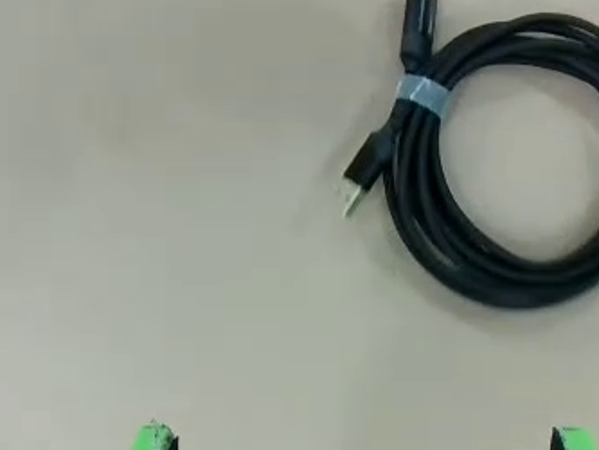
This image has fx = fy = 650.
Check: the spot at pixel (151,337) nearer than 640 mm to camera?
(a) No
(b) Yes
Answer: (b)
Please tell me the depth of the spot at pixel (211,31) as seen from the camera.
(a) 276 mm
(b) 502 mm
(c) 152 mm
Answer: (a)
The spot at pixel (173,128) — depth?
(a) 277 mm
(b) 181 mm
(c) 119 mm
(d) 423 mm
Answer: (a)
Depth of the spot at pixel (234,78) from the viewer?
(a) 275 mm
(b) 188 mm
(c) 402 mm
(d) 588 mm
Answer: (a)
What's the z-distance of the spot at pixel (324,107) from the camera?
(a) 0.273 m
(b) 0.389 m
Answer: (a)
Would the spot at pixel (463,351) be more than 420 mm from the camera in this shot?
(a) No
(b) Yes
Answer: (a)
